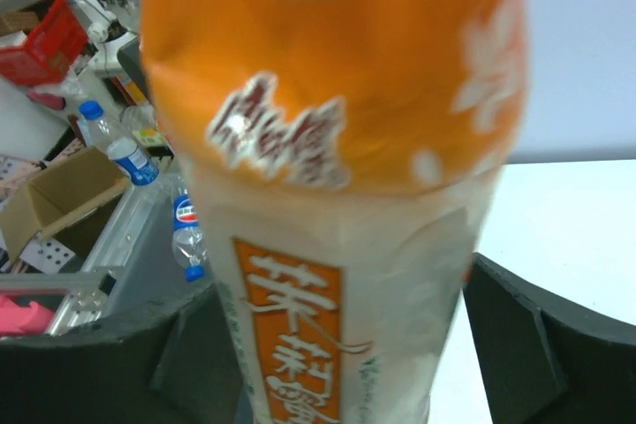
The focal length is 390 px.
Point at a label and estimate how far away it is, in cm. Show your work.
Pixel: (135, 163)
Endpoints: (129, 156), (151, 182)
Size in pixels = √((151 − 129)² + (182 − 156)²) = 34 px
Physical size ≈ 6.3 cm
Depth = focal length × physical size ÷ size in pixels = 390 × 6.3 ÷ 34 = 72.3 cm
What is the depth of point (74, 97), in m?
2.093
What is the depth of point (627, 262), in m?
0.599
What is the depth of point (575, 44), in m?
0.563
